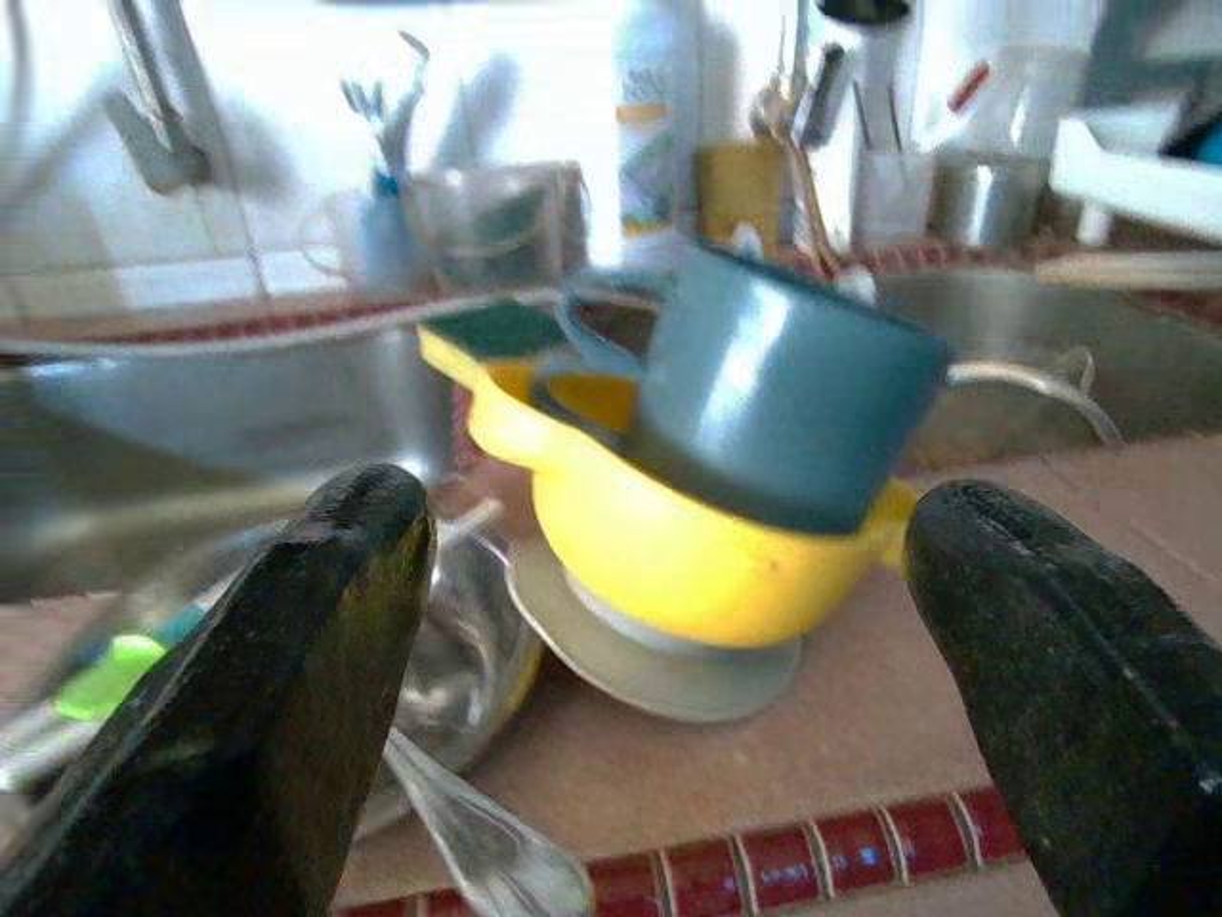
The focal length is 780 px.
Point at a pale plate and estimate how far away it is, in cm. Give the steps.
Pixel: (711, 686)
Opposite edges: (510, 592), (775, 696)
Size in pixels = sqrt((775 - 510)**2 + (696 - 592)**2) = 285 px
True size ~ 8.4 cm
Depth = focal length * true size / size in pixels = 780 * 8.4 / 285 = 23.0 cm
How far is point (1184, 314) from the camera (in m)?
0.51
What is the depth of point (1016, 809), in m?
0.08
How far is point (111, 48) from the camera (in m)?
0.54
